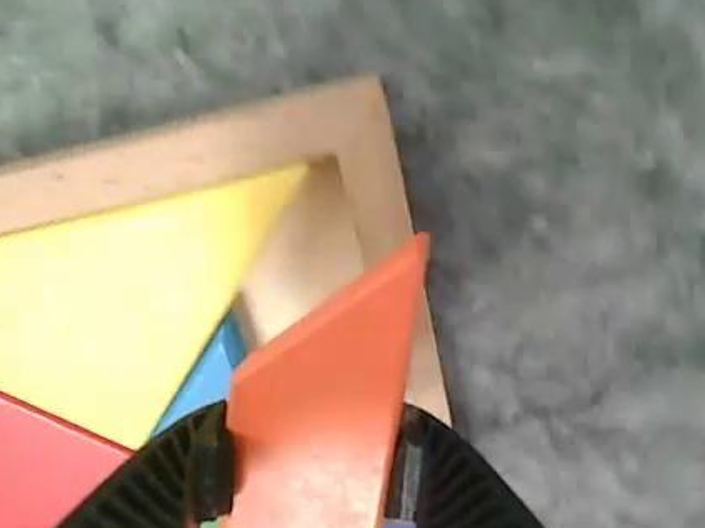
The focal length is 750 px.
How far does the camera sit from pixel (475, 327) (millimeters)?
Approximately 155 millimeters.
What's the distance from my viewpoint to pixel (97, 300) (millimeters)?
Roughly 144 millimeters from the viewpoint.
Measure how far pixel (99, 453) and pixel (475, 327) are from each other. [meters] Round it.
Somewhere around 0.08 meters.
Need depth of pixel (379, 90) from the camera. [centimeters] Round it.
The camera is 13 centimeters from pixel (379, 90).
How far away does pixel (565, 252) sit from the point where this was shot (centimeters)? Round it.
Approximately 15 centimeters.
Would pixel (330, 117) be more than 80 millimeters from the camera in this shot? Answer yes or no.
Yes.
